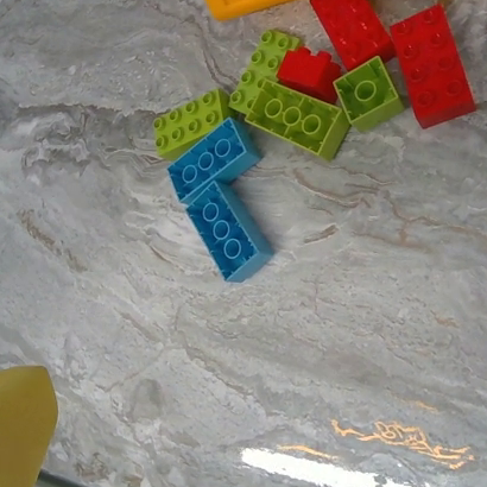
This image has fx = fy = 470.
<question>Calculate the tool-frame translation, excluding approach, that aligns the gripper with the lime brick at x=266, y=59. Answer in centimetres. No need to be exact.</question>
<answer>left 1, up 3</answer>
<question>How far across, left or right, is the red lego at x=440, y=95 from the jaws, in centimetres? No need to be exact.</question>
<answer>right 9</answer>
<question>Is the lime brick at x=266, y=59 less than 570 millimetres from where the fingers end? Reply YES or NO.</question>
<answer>YES</answer>
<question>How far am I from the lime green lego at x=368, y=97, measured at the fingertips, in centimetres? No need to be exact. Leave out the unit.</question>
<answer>23</answer>
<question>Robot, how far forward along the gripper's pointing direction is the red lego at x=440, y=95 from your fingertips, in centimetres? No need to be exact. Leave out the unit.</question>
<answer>19</answer>
